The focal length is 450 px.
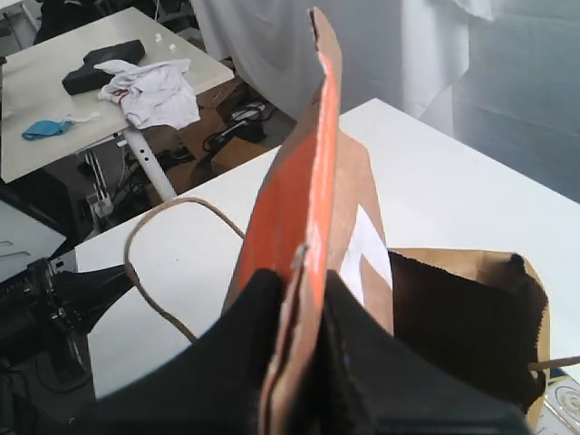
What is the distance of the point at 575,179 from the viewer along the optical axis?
1.029 metres

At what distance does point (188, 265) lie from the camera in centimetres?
74.8

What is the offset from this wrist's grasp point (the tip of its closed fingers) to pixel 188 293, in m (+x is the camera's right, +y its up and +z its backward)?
(-0.159, -0.114, -0.580)

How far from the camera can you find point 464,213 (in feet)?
2.207

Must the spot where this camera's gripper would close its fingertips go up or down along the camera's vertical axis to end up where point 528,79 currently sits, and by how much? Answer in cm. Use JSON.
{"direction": "up", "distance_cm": 30.4}

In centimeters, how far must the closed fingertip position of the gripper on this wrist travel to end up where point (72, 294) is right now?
41.0

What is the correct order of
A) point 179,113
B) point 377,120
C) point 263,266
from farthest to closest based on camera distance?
point 179,113 → point 377,120 → point 263,266

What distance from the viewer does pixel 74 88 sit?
1.504m

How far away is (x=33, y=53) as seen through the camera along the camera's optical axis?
2084 mm

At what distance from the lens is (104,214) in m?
2.368

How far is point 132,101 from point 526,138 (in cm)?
107.4

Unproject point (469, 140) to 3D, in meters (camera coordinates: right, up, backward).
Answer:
(0.521, 0.167, -1.294)

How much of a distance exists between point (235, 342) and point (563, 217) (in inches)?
26.22

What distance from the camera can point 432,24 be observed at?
108.4 centimetres

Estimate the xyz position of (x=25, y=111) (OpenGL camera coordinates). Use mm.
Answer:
(-894, 299, -1532)

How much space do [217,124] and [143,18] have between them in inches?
29.92

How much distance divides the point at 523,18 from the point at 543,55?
0.090 m

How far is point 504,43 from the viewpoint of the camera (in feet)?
3.383

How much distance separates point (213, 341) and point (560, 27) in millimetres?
1046

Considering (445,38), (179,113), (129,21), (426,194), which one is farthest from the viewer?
(129,21)

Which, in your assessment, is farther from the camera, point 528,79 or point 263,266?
point 528,79

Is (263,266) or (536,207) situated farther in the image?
(536,207)

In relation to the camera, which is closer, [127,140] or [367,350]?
[367,350]

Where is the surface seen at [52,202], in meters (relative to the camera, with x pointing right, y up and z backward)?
(-1.111, -0.016, -2.114)

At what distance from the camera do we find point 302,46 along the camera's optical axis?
5.785 feet

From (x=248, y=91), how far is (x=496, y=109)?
1908mm

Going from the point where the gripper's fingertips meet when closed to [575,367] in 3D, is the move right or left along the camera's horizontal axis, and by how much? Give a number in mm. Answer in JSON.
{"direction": "right", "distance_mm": 296}
